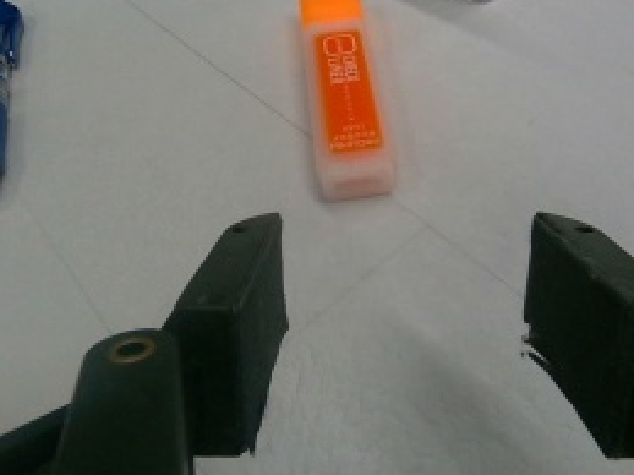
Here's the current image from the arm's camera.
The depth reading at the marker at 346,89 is 185 millimetres.
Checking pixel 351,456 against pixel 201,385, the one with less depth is pixel 201,385.
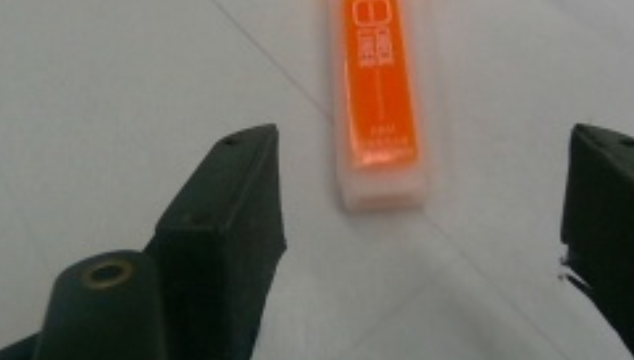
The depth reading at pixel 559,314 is 145 millimetres.
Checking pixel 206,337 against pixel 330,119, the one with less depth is pixel 206,337.
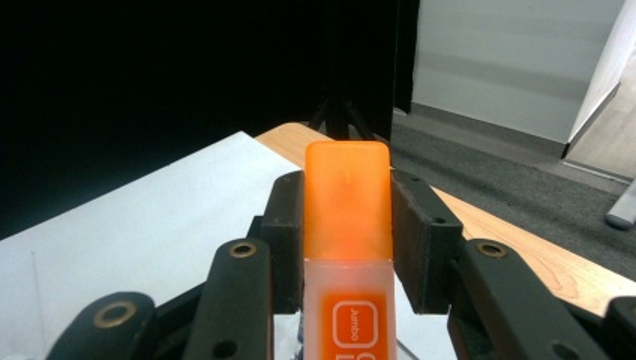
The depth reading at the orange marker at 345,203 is 81 millimetres.
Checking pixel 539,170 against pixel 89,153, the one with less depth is pixel 89,153.
